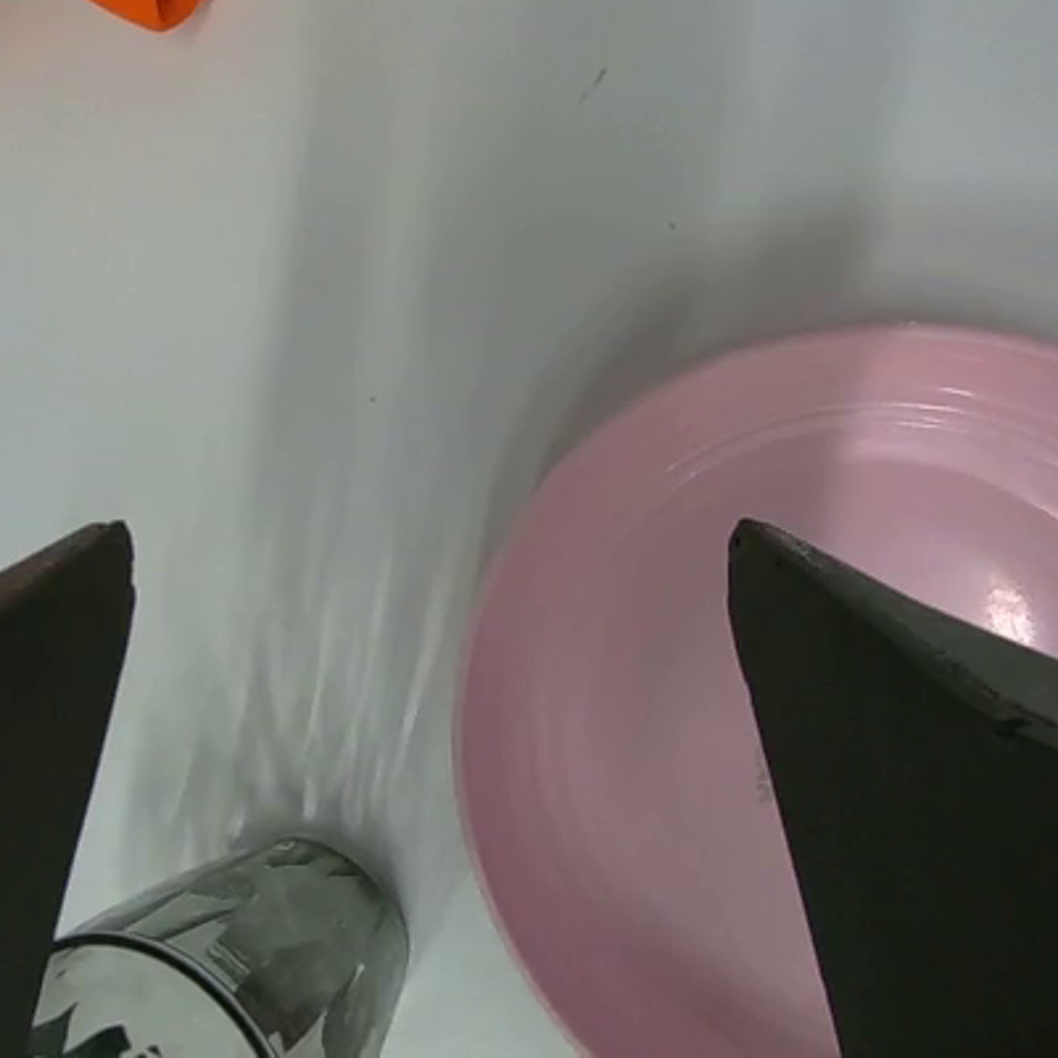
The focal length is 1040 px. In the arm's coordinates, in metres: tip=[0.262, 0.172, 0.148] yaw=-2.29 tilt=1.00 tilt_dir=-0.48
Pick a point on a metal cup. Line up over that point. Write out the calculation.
Metal cup: pixel (238, 953)
Where the gripper would land: (600, 528)
Offset right in the picture ≈ -0.070 m
Offset up in the picture ≈ -0.092 m
Picture right, in the arm's axes = (cos(yaw), sin(yaw)) = (cos(-2.29), sin(-2.29)) = (-0.659, -0.752)
Picture up, in the arm's axes = (-sin(yaw), cos(yaw)) = (0.752, -0.659)
Move = offset right × picture right + offset up × picture up = -0.070 × (-0.659, -0.752) + (-0.092) × (0.752, -0.659) = (-0.023, 0.113) m
New position = tip + move = (0.262, 0.172) + (-0.023, 0.113) = (0.239, 0.285) m
Length of the move = √((-0.023)² + 0.113²) = 0.115 m
Lined up before the move (within 0.02 m)? 0.115 ≥ 0.02, so no
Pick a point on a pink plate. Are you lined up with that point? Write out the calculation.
Pink plate: pixel (655, 676)
Where the gripper would land: (600, 528)
Offset right in the picture ≈ 0.011 m
Offset up in the picture ≈ -0.038 m
Picture right, in the arm's axes = (cos(yaw), sin(yaw)) = (cos(-2.29), sin(-2.29)) = (-0.659, -0.752)
Picture up, in the arm's axes = (-sin(yaw), cos(yaw)) = (0.752, -0.659)
Move = offset right × picture right + offset up × picture up = 0.011 × (-0.659, -0.752) + (-0.038) × (0.752, -0.659) = (-0.036, 0.017) m
New position = tip + move = (0.262, 0.172) + (-0.036, 0.017) = (0.226, 0.189) m
Length of the move = √((-0.036)² + 0.017²) = 0.040 m
Lined up (within 0.02 m)? 0.040 ≥ 0.02, so no
